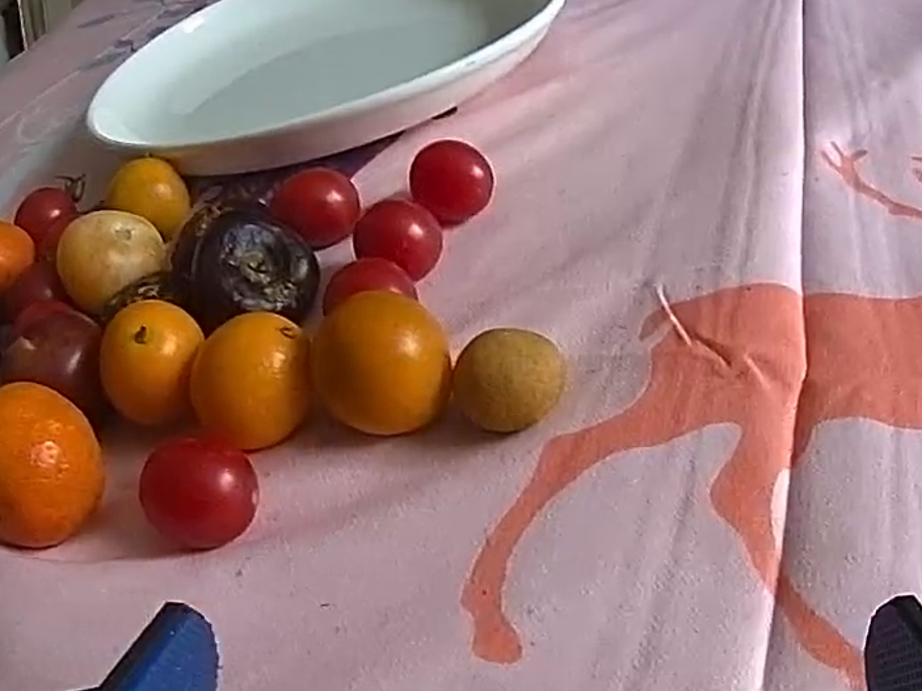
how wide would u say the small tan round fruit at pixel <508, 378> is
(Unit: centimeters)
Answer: 2.9 centimeters
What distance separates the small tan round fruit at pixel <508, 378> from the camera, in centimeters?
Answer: 20.1 centimeters
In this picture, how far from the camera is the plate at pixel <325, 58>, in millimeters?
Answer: 418 millimeters
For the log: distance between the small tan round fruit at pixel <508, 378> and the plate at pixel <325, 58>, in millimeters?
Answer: 305 millimeters
